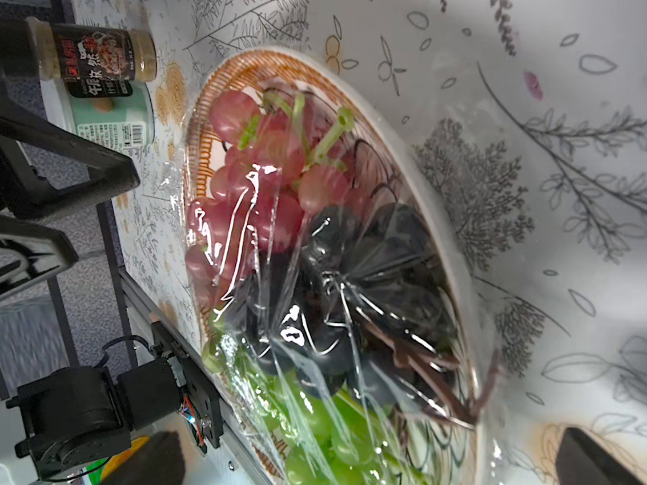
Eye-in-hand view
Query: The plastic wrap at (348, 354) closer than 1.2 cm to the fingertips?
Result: no
